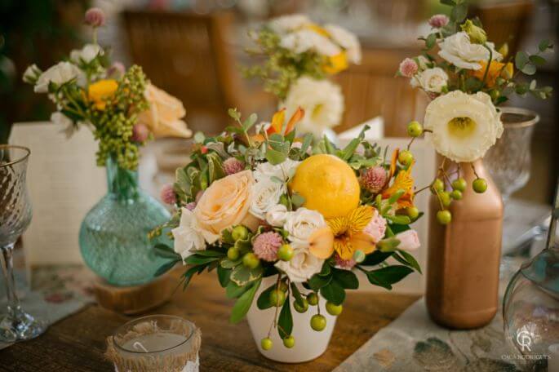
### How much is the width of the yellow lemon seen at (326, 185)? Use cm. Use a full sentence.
The yellow lemon seen at (326, 185) is approximately 6.8 centimetres in width.

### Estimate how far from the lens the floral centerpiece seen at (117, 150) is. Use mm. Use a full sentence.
The floral centerpiece seen at (117, 150) is at a depth of 1062 millimetres.

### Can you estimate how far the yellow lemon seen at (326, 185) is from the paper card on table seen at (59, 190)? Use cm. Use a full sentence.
The direct distance between the paper card on table seen at (59, 190) and the yellow lemon seen at (326, 185) works out to 48.6 centimetres.

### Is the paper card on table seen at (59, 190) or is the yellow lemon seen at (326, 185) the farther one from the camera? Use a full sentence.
Looking at the paper card on table seen at (59, 190) and the yellow lemon seen at (326, 185), the one further back is the paper card on table.

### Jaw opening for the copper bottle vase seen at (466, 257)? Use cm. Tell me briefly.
The copper bottle vase seen at (466, 257) measures 7.8 centimetres across.

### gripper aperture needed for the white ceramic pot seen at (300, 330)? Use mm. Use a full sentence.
The physical width of the white ceramic pot seen at (300, 330) comes out to 91 millimetres.

